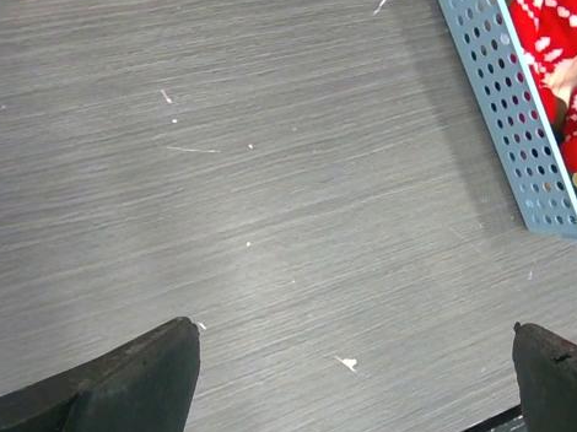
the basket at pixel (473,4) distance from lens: 39.4 centimetres
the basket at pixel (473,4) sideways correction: Right by 8.5 centimetres
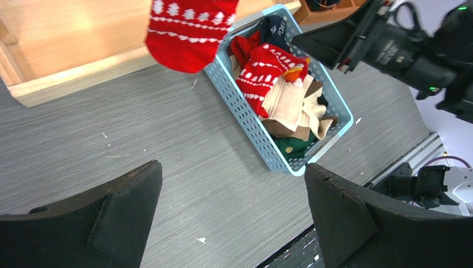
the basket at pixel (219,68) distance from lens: 43.4 centimetres
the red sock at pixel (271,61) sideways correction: Right by 6.8 centimetres
